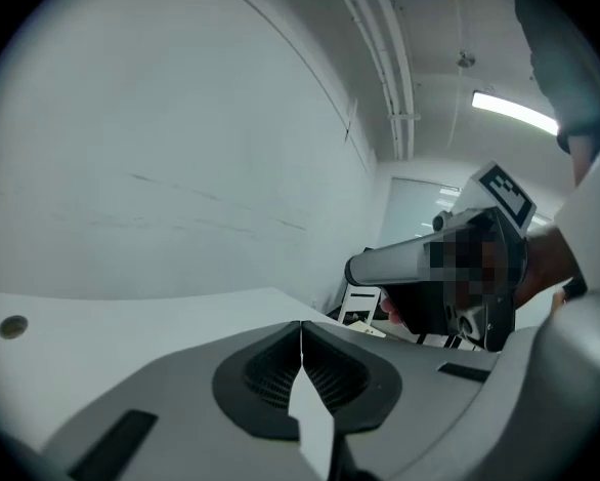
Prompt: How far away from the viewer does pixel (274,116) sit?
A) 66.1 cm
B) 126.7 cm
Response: A)

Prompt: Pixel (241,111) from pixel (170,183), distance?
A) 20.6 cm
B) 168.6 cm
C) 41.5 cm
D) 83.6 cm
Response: C)

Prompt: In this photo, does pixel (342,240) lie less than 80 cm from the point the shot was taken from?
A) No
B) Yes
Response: A)

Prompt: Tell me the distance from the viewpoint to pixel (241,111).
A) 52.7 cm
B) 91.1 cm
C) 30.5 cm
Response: A)

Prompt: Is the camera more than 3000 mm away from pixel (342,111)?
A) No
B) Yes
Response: A)

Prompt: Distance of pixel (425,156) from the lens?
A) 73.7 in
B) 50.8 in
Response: A)

